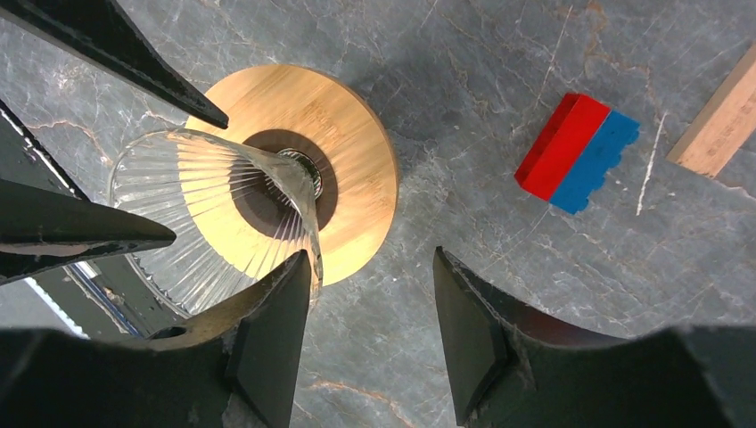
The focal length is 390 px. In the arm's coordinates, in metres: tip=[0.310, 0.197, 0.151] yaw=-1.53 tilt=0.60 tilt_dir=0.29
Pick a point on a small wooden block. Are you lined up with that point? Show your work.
Small wooden block: at (718, 133)
Going straight down, the gripper lands at: (388, 221)
Offset right in the image ≈ 0.186 m
Offset up in the image ≈ 0.038 m
Image right, in the arm's axes = (cos(yaw), sin(yaw)) = (cos(-1.53), sin(-1.53)) = (0.041, -0.999)
Image up, in the arm's axes = (-sin(yaw), cos(yaw)) = (0.999, 0.041)
Move = offset right × image right + offset up × image up = 0.186 × (0.041, -0.999) + 0.038 × (0.999, 0.041) = (0.046, -0.184) m
Target = tip + move = (0.310, 0.197) + (0.046, -0.184) = (0.356, 0.013) m
Distance to move = √(0.046² + (-0.184)²) = 0.190 m
Lined up (within 0.02 m)? 0.190 ≥ 0.02, so no
